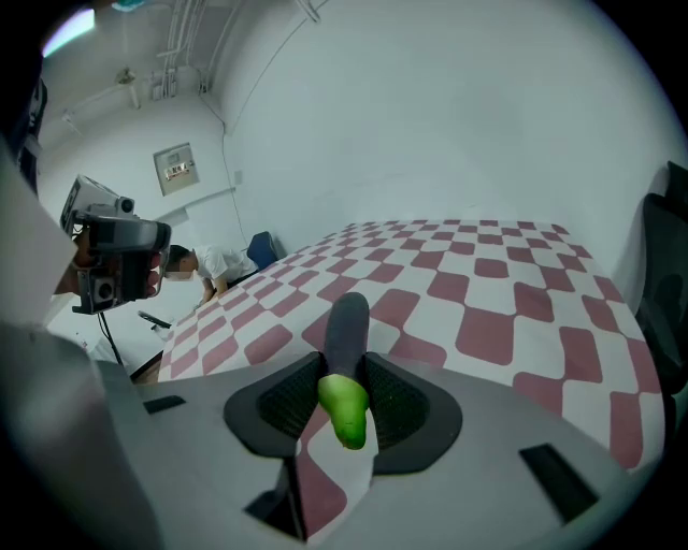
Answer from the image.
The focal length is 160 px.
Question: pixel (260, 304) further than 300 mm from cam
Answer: yes

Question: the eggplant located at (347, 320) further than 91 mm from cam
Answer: yes

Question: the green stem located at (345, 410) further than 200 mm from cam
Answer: no

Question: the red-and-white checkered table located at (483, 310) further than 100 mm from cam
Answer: yes

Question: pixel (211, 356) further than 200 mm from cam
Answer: yes

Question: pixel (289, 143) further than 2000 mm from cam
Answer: no

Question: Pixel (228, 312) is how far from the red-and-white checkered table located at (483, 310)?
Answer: 552 mm

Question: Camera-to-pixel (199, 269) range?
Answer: 985 mm

